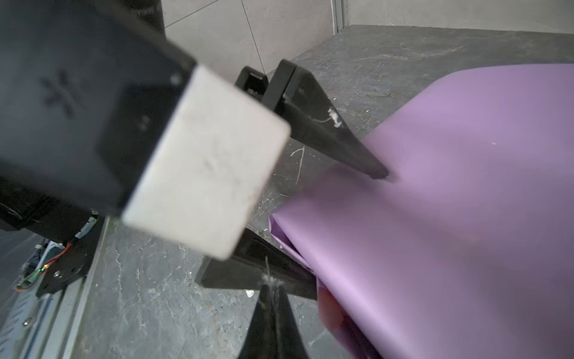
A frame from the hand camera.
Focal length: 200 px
(1) So how far away from us is the spot at pixel (265, 91) in this picture? Reply in plain English.
Solution: Judging by eye, the spot at pixel (265, 91) is 11.8 cm from the camera.
(2) Which is closer: the spot at pixel (491, 129), the spot at pixel (416, 250)? Reply in plain English.
Solution: In the depth comparison of the spot at pixel (491, 129) and the spot at pixel (416, 250), the closer one is the spot at pixel (416, 250).
(3) How far is the spot at pixel (416, 250) away from the spot at pixel (510, 319)? Reply in plain English.
Solution: Measured point to point, the spot at pixel (416, 250) and the spot at pixel (510, 319) are 3.4 cm apart.
(4) Give me the depth of the spot at pixel (493, 287). Reply in plain English.
Solution: The depth of the spot at pixel (493, 287) is 8.0 cm.
